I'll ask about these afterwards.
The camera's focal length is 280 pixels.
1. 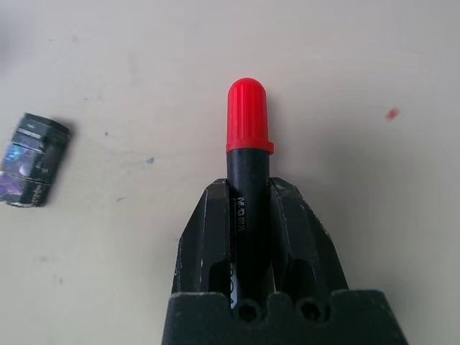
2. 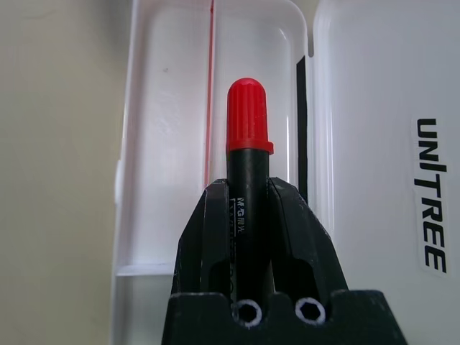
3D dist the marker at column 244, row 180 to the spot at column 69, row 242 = 85 mm
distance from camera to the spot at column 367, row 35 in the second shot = 127 mm
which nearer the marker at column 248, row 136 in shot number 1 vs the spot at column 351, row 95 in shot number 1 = the marker at column 248, row 136 in shot number 1
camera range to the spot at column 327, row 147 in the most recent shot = 139 mm
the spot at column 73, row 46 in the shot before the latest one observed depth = 150 mm
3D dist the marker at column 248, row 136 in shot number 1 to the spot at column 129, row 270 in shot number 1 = 80 mm
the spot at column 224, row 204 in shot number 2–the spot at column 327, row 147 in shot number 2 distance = 70 mm
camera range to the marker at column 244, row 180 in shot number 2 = 112 mm
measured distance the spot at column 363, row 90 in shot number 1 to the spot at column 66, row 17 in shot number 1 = 164 mm
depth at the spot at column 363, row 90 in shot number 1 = 145 mm
